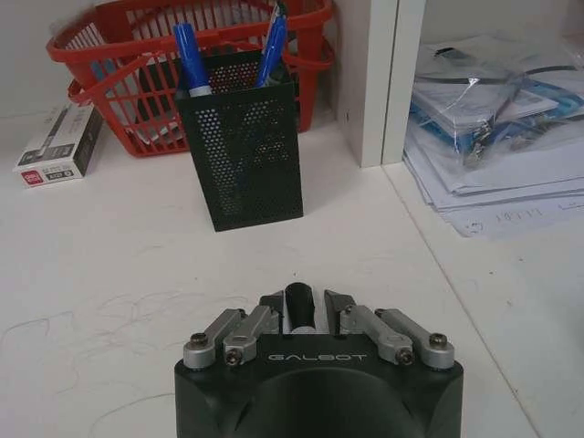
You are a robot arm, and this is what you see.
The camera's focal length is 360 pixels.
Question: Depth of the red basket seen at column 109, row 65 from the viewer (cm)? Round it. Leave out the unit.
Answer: 30

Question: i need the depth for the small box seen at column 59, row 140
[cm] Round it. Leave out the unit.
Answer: 37

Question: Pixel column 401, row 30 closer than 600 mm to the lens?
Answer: yes

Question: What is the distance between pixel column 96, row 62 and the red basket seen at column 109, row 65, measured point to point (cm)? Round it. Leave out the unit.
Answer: 1

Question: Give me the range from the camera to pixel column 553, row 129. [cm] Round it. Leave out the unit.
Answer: 32

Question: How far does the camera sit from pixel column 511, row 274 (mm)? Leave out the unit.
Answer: 229

